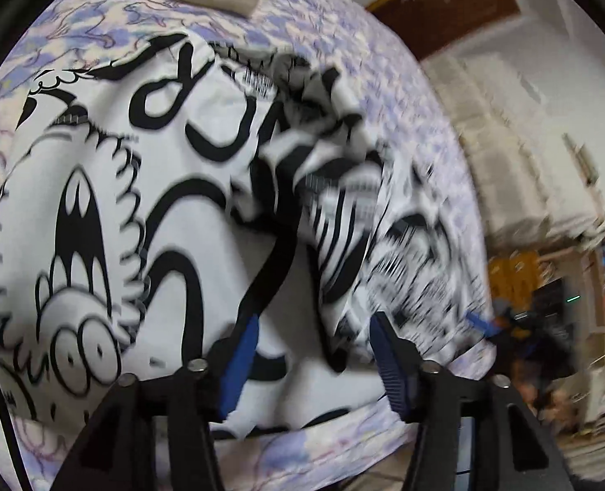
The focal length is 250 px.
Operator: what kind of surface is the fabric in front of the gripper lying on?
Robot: it's on a rounded surface covered with a pale, floral-looking cloth in purple, blue and cream.
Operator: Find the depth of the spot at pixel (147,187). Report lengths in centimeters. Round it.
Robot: The range from the camera to the spot at pixel (147,187) is 12 cm.
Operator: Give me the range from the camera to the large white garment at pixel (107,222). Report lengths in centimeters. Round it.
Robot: The camera is separated from the large white garment at pixel (107,222) by 10 cm.
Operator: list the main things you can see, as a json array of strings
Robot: ["crumpled printed fabric", "patterned table covering", "gripper fingers", "blurry cluttered background"]
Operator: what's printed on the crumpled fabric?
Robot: it has bold black cartoon-style doodles on white, including a face with big round eyes.
